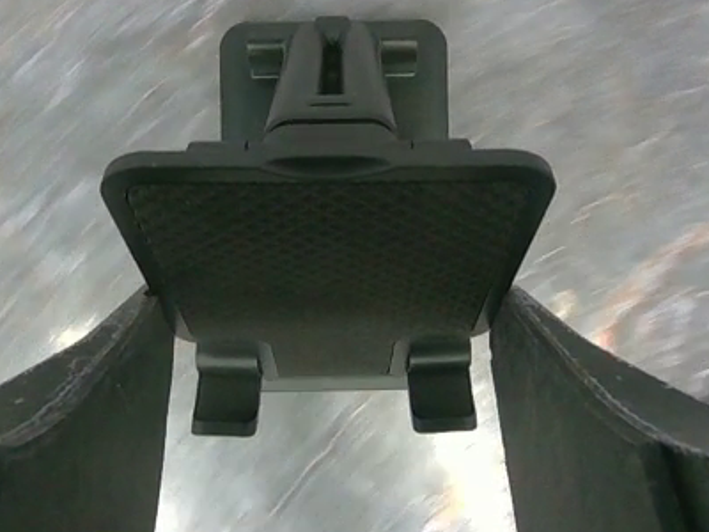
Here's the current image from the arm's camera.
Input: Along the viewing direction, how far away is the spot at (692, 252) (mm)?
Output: approximately 231 millimeters
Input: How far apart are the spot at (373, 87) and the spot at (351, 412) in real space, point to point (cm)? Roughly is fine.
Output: approximately 12 centimeters
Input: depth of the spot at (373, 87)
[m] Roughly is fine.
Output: approximately 0.14 meters
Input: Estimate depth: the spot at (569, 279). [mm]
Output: approximately 230 millimeters
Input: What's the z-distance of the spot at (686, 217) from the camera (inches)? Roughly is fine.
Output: approximately 9 inches
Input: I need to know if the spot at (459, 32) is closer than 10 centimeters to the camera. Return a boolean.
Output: false
